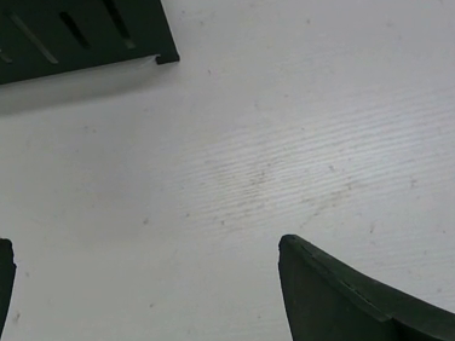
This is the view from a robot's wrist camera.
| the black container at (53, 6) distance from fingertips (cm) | 21 |
